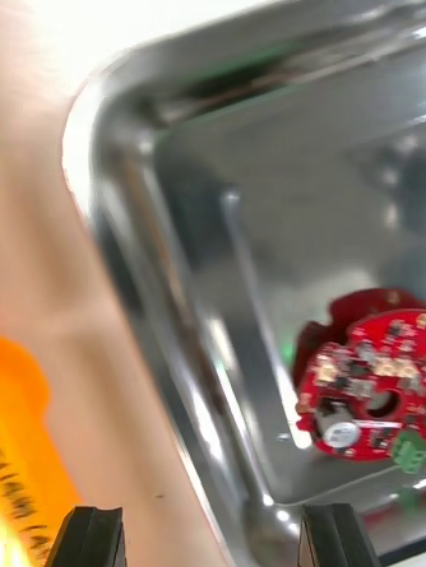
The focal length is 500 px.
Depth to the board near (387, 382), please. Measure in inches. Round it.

About 9 inches

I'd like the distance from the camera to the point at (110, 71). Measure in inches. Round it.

About 7 inches

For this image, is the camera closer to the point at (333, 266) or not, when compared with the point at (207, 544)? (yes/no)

Yes

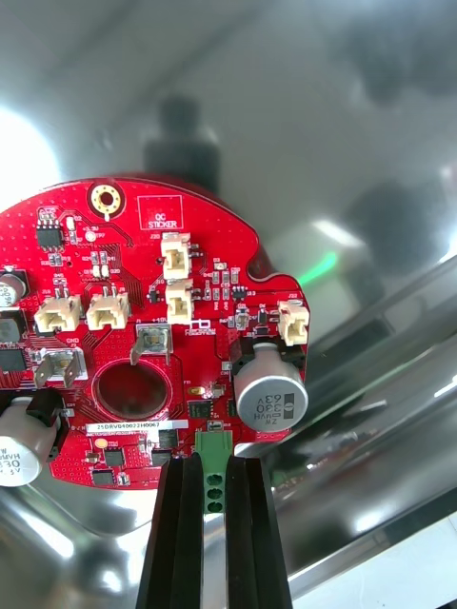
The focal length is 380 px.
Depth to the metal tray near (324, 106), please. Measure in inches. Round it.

About 4 inches

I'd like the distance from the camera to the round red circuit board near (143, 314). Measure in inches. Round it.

About 4 inches

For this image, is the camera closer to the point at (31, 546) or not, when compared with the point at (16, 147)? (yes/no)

No

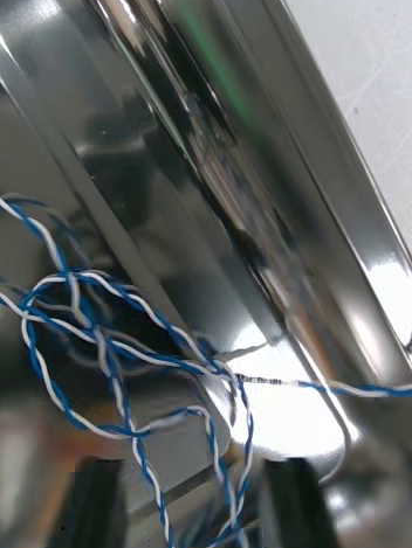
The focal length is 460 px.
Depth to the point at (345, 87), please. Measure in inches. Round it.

About 5 inches

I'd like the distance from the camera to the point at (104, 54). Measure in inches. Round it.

About 4 inches

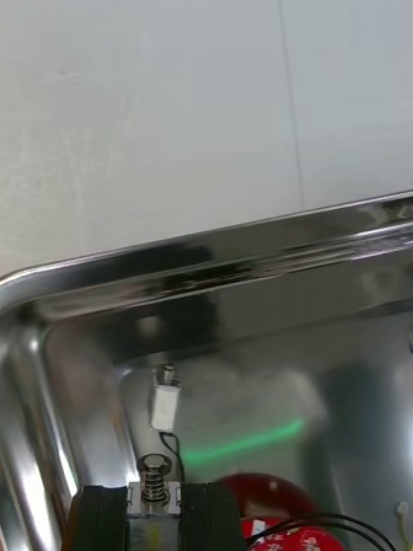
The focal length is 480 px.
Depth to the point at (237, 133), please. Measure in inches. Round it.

About 8 inches

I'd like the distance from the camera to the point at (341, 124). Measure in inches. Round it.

About 8 inches

